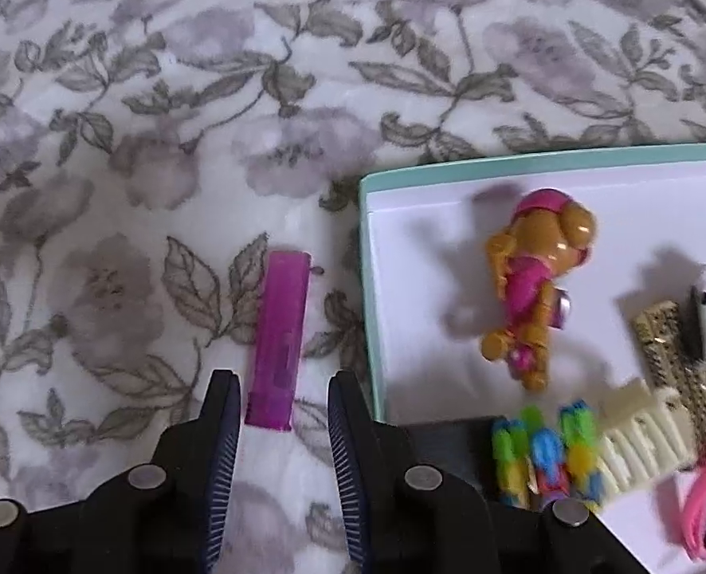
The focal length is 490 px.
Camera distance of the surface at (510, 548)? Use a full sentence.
From the look of it, the surface at (510, 548) is 0.069 metres from the camera.
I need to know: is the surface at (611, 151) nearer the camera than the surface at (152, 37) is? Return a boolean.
true
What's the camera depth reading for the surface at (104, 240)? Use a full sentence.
The distance between the lens and the surface at (104, 240) is 0.238 metres.
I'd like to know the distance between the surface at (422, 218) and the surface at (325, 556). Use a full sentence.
The straight-line distance between the surface at (422, 218) and the surface at (325, 556) is 0.159 metres.
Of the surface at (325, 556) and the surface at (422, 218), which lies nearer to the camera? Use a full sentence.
Out of the surface at (325, 556) and the surface at (422, 218), closest to the camera is the surface at (325, 556).
